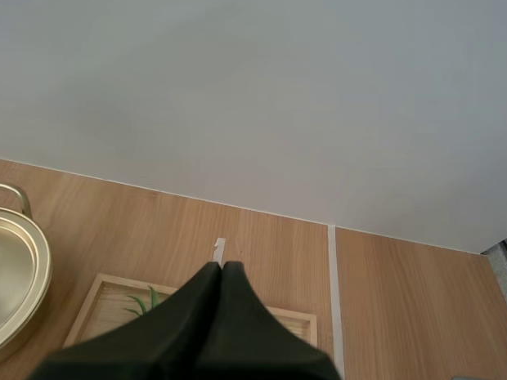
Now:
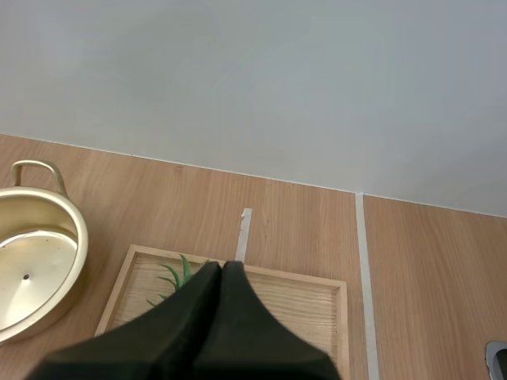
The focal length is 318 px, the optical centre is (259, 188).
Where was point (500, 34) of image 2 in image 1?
[456, 88]
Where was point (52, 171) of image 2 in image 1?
[18, 193]
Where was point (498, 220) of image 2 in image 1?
[461, 255]
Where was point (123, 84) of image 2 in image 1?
[101, 111]
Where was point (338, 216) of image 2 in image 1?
[311, 248]
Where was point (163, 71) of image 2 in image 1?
[143, 101]
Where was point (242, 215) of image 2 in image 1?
[215, 244]
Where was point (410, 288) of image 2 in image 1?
[378, 321]
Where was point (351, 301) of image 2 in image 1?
[321, 335]
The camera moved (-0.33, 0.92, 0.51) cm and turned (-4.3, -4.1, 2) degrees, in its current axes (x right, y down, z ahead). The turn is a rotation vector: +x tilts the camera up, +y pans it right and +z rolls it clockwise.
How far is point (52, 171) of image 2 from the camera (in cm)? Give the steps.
In image 1: (18, 193)
Lens distortion: small
With the camera's turn undone = (18, 193) rotated by (4.3, 4.1, -2) degrees = (52, 177)
Disparity in y = 177 - 171 = 6 px, too small to triangulate
Depth ~ 34.9 cm
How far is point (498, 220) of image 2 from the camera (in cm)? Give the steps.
In image 1: (461, 255)
Lens distortion: small
With the camera's turn undone = (461, 255) rotated by (4.3, 4.1, -2) degrees = (494, 225)
Disparity in y = 225 - 220 = 5 px, too small to triangulate
Depth ~ 48.9 cm
